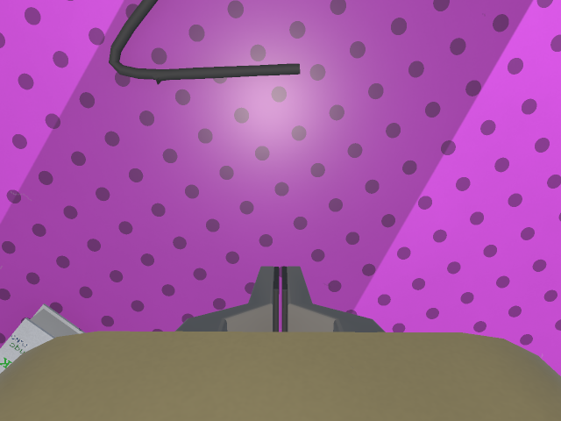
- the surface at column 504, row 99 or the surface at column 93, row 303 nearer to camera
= surface at column 504, row 99
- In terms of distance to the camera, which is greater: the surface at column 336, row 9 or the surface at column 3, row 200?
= surface at column 3, row 200
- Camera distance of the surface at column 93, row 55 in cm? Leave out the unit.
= 15.4
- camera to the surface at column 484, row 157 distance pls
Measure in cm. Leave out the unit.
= 16.5
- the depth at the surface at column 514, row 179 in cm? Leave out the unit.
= 16.7
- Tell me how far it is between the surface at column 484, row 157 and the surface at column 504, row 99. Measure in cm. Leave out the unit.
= 2.7
